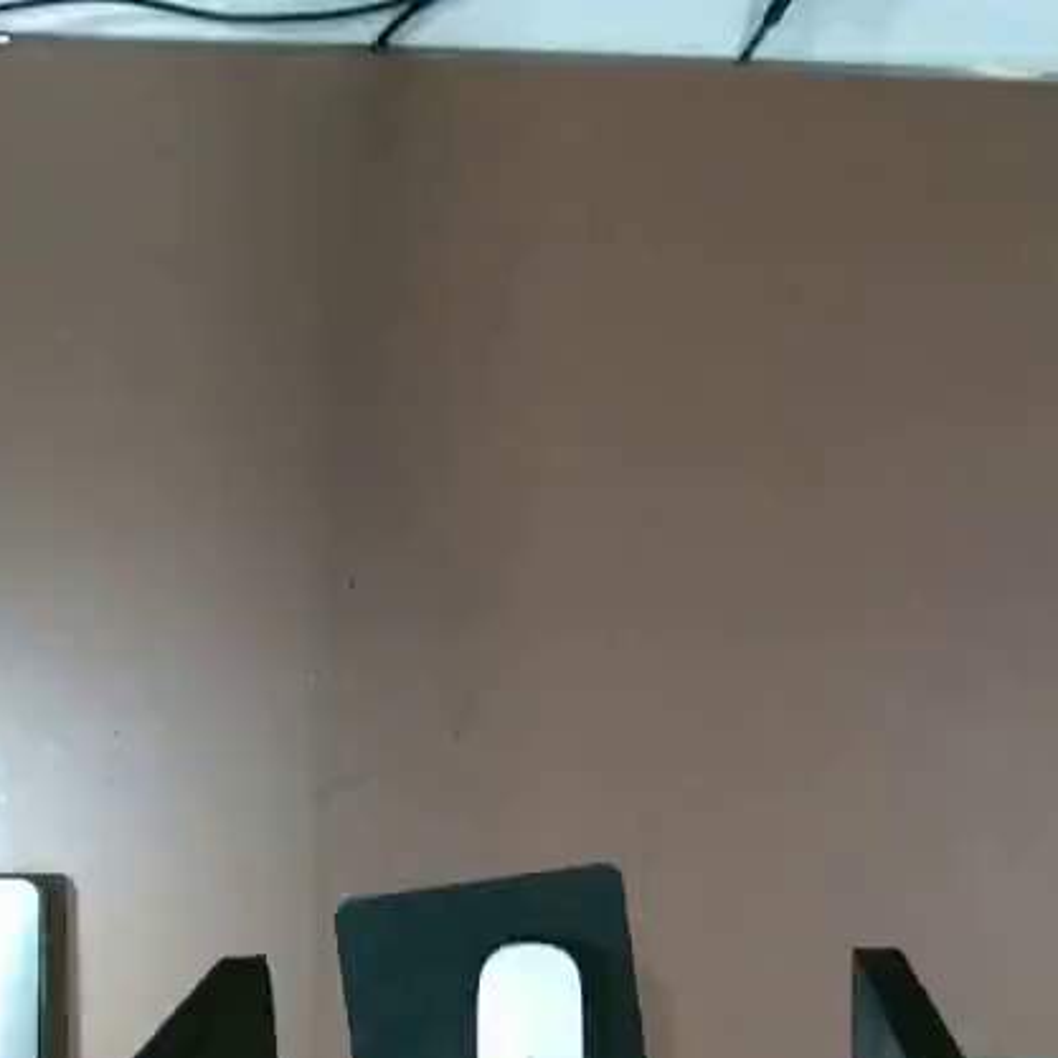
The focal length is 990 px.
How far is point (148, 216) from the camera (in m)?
0.55
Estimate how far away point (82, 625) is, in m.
0.55
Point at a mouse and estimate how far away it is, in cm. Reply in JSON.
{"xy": [534, 1038], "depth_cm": 51.6}
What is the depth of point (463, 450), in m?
0.56
